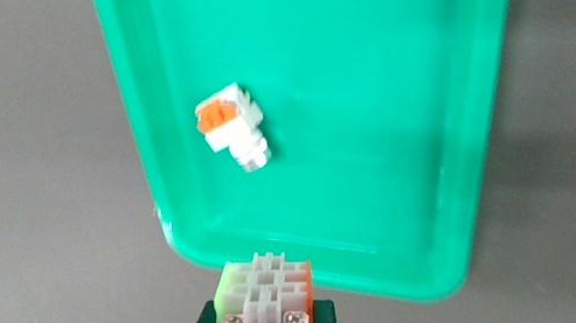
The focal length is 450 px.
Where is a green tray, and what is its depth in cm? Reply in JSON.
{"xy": [351, 6], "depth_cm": 29.0}
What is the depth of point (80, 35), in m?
0.37
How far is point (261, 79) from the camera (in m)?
0.34
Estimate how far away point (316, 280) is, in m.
0.39
